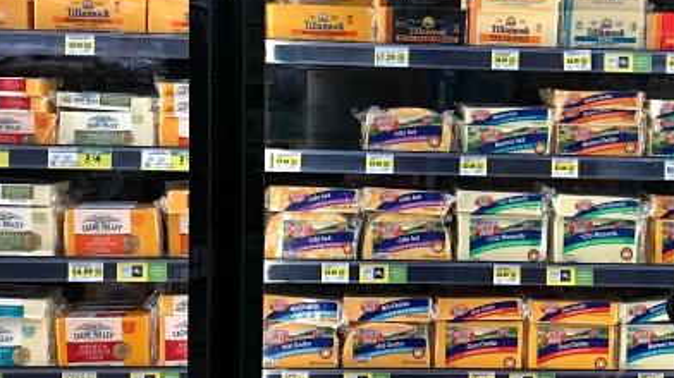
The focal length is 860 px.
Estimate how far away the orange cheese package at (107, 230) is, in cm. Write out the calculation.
Opposite edges: (63, 231), (162, 231)
Actual size ≈ 21.6 cm
Apparent size = 162 − 63 = 99 px
Distance from the camera = focal length × actual size / apparent size = 860 × 21.6 / 99 = 187.6 cm
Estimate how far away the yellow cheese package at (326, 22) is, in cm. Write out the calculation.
Opposite edges: (264, 21), (388, 25)
Actual size ≈ 26.7 cm
Apparent size = √((388 − 264)² + (25 − 21)²) = 124 px
Distance from the camera = focal length × actual size / apparent size = 860 × 26.7 / 124 = 185.2 cm
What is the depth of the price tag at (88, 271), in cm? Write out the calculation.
Opposite edges: (67, 271), (104, 271)
Actual size ≈ 7.5 cm
Apparent size = 104 − 67 = 37 px
Distance from the camera = focal length × actual size / apparent size = 860 × 7.5 / 37 = 174.3 cm
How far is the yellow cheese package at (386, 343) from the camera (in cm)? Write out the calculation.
Opposite edges: (341, 348), (432, 348)
Actual size ≈ 20.5 cm
Apparent size = 432 − 341 = 91 px
Distance from the camera = focal length × actual size / apparent size = 860 × 20.5 / 91 = 193.7 cm
